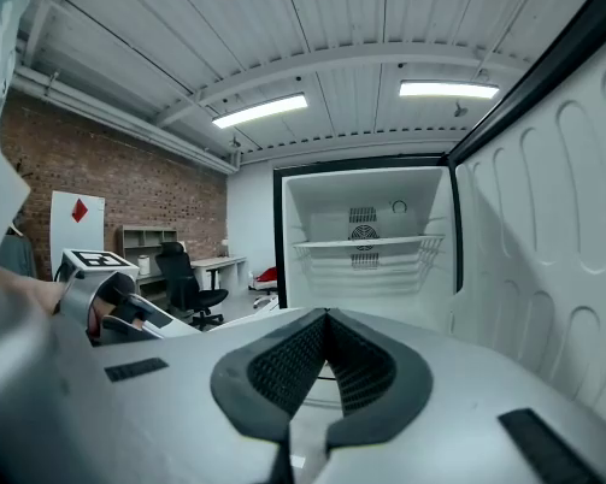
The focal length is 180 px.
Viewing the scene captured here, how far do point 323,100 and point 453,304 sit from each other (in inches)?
108.43

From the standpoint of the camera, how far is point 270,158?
11.887 feet

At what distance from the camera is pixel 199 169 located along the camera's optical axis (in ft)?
10.55

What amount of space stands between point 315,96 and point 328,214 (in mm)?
2325

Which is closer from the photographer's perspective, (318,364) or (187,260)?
(318,364)

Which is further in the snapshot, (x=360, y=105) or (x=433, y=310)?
(x=360, y=105)

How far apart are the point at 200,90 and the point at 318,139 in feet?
7.41

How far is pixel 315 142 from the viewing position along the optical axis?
3317mm

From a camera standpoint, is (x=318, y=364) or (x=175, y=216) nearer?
(x=318, y=364)

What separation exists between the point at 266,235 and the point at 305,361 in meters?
3.78

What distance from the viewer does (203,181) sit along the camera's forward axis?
10.904 feet

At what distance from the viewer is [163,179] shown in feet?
8.23

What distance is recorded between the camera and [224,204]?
13.025ft

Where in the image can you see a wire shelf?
(364, 242)

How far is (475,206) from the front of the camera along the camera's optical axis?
21.9 cm

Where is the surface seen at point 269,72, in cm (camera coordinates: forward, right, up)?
(139.9, -40.7, 170.8)

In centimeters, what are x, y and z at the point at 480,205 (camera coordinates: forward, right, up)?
(20.6, 28.3, 5.2)

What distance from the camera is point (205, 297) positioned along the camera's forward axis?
2030mm
